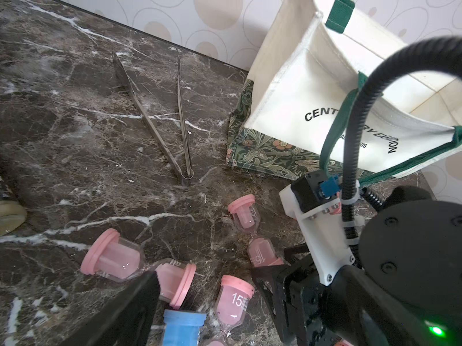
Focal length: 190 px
In the camera picture, the vertical way to aim at the canvas bag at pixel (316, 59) is up.
The off-center distance of the canvas bag from the gripper centerline is 6.7 centimetres to the right.
The along-axis distance from the fingertips to the canvas bag works out to 16.5 centimetres.
